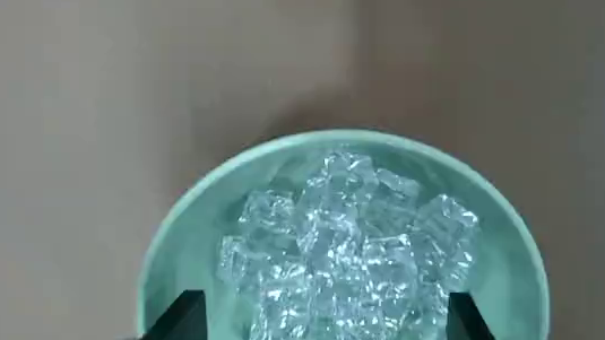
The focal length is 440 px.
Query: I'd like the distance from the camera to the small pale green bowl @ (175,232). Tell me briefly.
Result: Approximately 139 millimetres.
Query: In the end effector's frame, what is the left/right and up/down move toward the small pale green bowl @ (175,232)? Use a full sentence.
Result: The move is 48 millimetres to the left and 29 millimetres up.
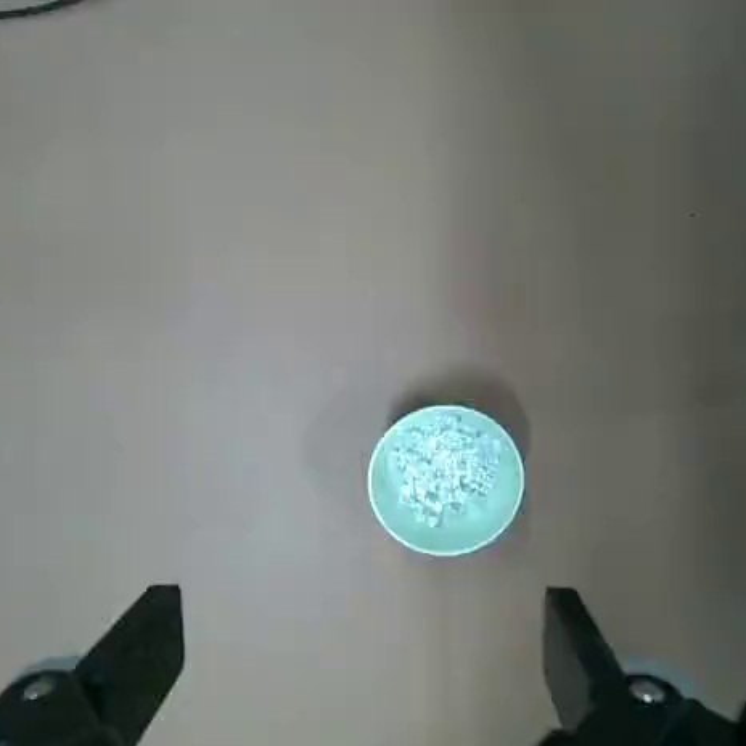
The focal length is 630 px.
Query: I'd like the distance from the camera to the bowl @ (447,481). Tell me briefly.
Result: Approximately 572 millimetres.
